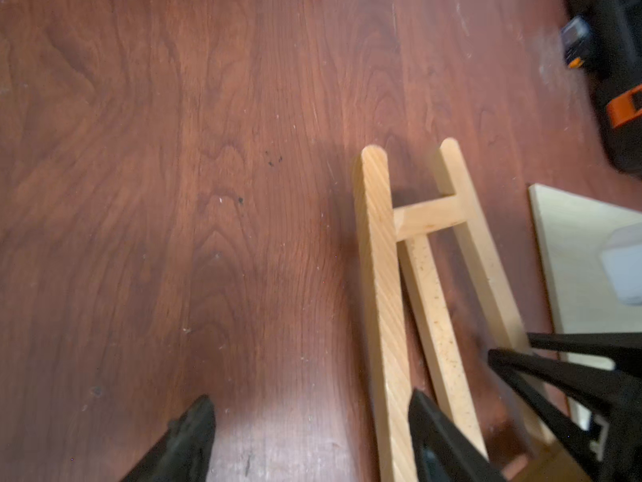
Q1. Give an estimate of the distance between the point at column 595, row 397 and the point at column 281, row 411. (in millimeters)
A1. 185 mm.

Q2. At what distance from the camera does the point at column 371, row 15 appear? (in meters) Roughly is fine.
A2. 0.27 m.

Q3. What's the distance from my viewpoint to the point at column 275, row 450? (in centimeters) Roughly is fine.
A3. 15 cm.

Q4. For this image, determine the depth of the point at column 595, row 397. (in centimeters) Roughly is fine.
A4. 16 cm.

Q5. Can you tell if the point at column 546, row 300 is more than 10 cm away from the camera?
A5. Yes.

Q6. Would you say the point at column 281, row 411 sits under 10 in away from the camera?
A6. Yes.

